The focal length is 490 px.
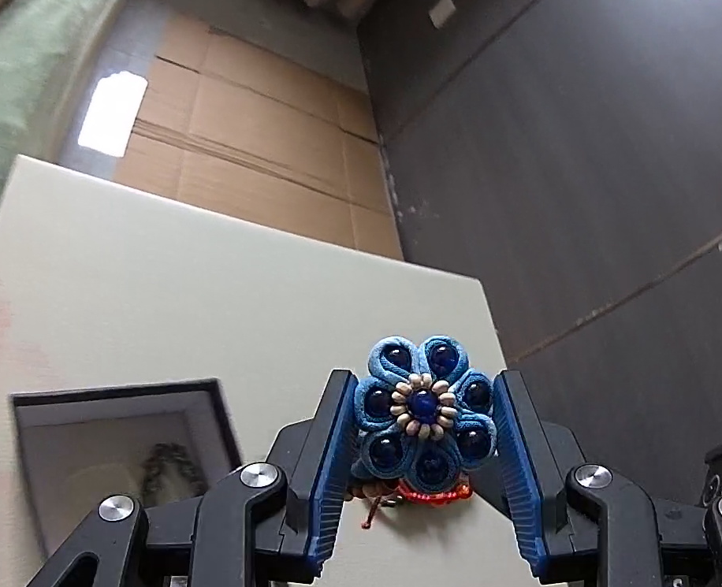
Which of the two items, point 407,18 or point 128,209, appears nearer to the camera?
point 128,209

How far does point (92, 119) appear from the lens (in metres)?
0.811

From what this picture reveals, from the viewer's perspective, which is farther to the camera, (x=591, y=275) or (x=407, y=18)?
(x=407, y=18)

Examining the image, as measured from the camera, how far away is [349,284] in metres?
0.389

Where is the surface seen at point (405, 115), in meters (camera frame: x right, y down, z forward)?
(0.117, -0.492, 1.278)

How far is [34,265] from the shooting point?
9.40 inches

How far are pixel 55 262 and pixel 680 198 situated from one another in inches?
31.13

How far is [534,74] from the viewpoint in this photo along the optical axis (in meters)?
0.916

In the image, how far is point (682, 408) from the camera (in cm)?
58.2

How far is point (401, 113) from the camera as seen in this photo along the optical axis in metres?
1.296

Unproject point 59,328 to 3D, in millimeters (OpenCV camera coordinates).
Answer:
(-170, 22, 235)

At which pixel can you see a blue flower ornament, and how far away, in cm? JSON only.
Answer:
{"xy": [425, 414], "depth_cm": 10.9}

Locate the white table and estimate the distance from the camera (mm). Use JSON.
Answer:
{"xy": [198, 294], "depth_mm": 304}

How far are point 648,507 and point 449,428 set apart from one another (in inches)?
2.04

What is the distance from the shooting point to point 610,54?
763 mm

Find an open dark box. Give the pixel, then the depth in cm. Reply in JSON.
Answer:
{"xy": [119, 443], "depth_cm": 22.2}

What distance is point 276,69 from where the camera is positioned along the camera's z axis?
123.7 centimetres

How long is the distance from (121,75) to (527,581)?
44.25 inches

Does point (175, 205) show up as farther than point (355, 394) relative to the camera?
Yes

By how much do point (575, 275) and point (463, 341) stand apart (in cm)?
44.5
